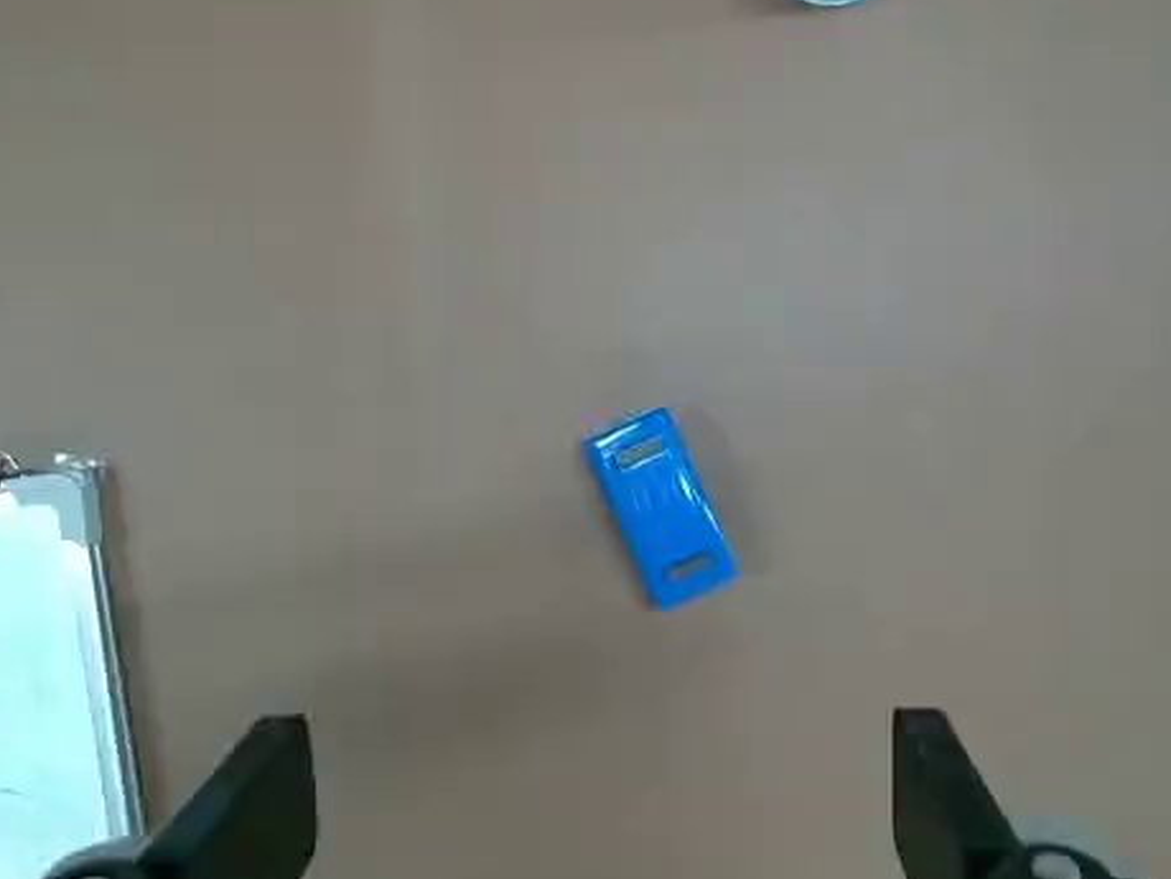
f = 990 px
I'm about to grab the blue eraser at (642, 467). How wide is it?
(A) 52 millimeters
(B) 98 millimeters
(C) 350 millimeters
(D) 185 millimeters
(A) 52 millimeters
